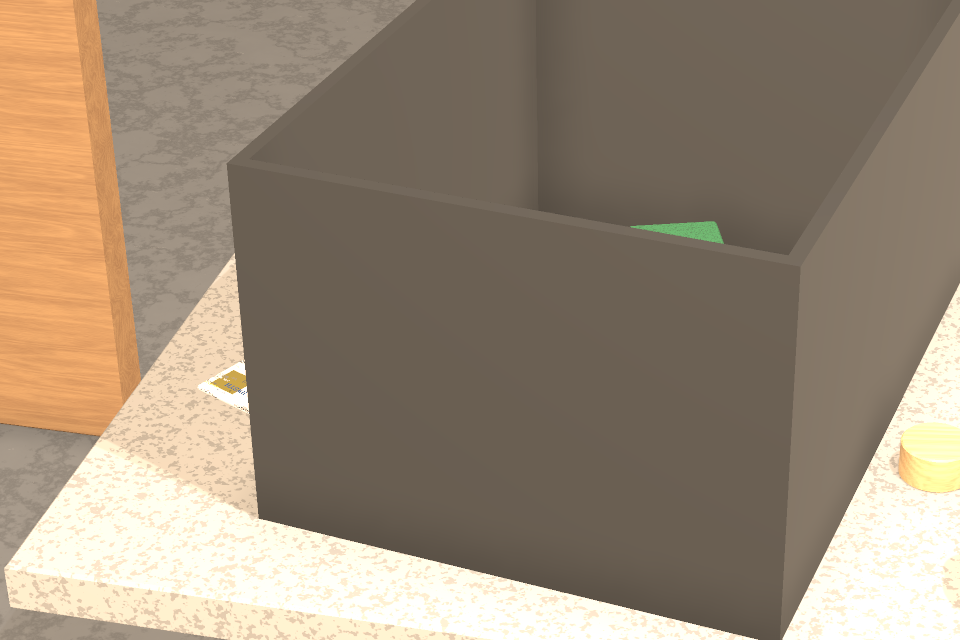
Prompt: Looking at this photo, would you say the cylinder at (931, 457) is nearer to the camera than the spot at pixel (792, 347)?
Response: No

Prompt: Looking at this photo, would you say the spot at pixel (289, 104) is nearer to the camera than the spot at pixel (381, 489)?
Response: No

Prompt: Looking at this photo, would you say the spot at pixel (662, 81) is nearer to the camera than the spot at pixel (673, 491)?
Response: No

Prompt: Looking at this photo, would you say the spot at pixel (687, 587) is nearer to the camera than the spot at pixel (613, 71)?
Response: Yes

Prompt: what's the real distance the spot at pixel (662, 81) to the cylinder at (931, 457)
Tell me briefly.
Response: The Euclidean distance from the spot at pixel (662, 81) to the cylinder at (931, 457) measures 34 centimeters.

